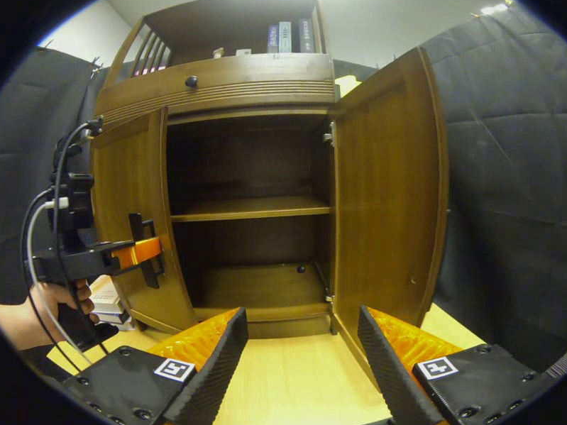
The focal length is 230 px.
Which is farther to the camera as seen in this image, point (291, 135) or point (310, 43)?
point (291, 135)

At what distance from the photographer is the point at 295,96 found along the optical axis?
381 mm

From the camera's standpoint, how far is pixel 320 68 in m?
0.370

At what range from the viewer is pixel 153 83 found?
36.2 cm

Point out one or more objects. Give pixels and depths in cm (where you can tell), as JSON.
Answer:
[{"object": "shoe cabinet", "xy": [244, 90], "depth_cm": 37.6}, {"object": "tabletop", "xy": [287, 388], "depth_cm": 32.5}, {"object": "inner shelf", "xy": [248, 207]}]

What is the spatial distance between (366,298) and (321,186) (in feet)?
1.070

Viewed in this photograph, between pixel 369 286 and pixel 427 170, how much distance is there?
20.6 centimetres

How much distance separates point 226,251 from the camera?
800mm

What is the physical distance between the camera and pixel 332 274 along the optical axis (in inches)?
18.20

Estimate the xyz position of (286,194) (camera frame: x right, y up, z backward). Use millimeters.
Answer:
(9, 69, -747)

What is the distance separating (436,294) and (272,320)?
2.959 ft

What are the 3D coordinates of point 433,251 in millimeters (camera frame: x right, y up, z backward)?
(125, -37, -159)

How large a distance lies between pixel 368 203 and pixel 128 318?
28.12 inches

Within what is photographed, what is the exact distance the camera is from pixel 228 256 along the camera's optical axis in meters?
0.803

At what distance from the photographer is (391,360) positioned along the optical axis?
72 millimetres

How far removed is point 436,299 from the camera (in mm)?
889

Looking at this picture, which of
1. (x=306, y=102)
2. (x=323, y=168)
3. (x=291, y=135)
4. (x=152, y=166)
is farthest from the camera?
(x=291, y=135)

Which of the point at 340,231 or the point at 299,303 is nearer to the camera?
the point at 340,231
